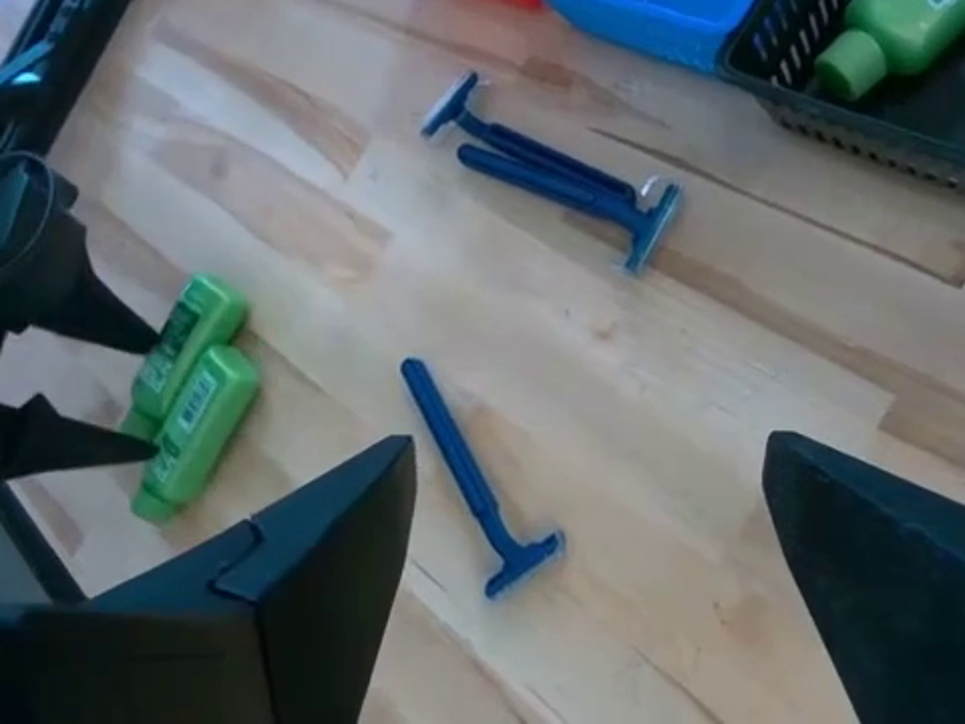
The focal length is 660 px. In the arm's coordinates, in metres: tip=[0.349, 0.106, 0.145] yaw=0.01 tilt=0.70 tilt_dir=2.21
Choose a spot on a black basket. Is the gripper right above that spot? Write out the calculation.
Black basket: pixel (857, 131)
Spot straight below the gripper: (759, 481)
Offset right in the image ≈ 0.044 m
Offset up in the image ≈ 0.112 m
Image right, in the arm's axes = (cos(yaw), sin(yaw)) = (cos(0.01), sin(0.01)) = (1.000, 0.010)
Image up, in the arm's axes = (-sin(yaw), cos(yaw)) = (-0.010, 1.000)
Move = offset right × image right + offset up × image up = 0.044 × (1.000, 0.010) + 0.112 × (-0.010, 1.000) = (0.043, 0.112) m
New position = tip + move = (0.349, 0.106) + (0.043, 0.112) = (0.392, 0.218) m
Length of the move = √(0.043² + 0.112²) = 0.120 m
Lined up (within 0.02 m)? 0.120 ≥ 0.02, so no
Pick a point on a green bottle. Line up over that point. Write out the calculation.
Green bottle: pixel (214, 401)
Spot straight below the gripper: (759, 481)
Offset right in the image ≈ -0.263 m
Offset up in the image ≈ 0.042 m
Image right, in the arm's axes = (cos(yaw), sin(yaw)) = (cos(0.01), sin(0.01)) = (1.000, 0.010)
Image up, in the arm's axes = (-sin(yaw), cos(yaw)) = (-0.010, 1.000)
Move = offset right × image right + offset up × image up = -0.263 × (1.000, 0.010) + 0.042 × (-0.010, 1.000) = (-0.263, 0.039) m
New position = tip + move = (0.349, 0.106) + (-0.263, 0.039) = (0.086, 0.145) m
Length of the move = √((-0.263)² + 0.039²) = 0.266 m
Lined up to begin with (within 0.02 m)? 0.266 ≥ 0.02, so no
